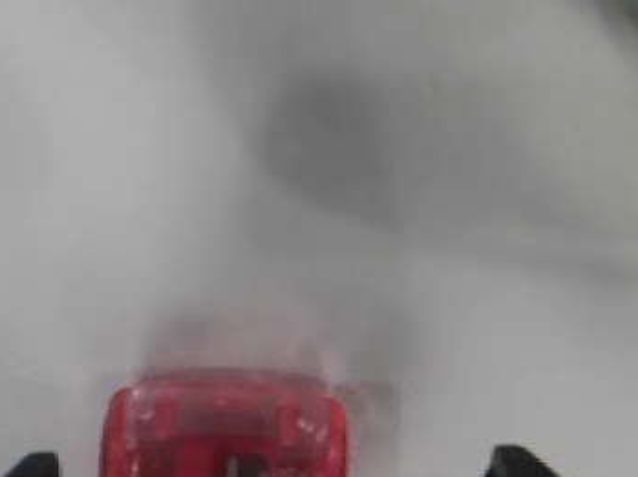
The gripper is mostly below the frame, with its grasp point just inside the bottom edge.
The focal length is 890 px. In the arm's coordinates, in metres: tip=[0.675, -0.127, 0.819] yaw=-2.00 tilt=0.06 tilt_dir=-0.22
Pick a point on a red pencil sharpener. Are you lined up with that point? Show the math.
Red pencil sharpener: pixel (222, 459)
Going straight down, the gripper lands at: (267, 440)
Gap right in the image ≈ -0.007 m
Gap up in the image ≈ -0.002 m
Image right, in the arm's axes = (cos(yaw), sin(yaw)) = (cos(-2.00), sin(-2.00)) = (-0.416, -0.909)
Image up, in the arm's axes = (-sin(yaw), cos(yaw)) = (0.909, -0.416)
Move = gap right · image right + gap up · image up = -0.007 · (-0.416, -0.909) + (-0.002) · (0.909, -0.416) = (0.001, 0.007) m
Goal = tip + move = (0.675, -0.127) + (0.001, 0.007) = (0.676, -0.120) m
Distance to move = √(0.001² + 0.007²) = 0.007 m
Lined up (within 0.02 m)? 0.007 < 0.02, so yes
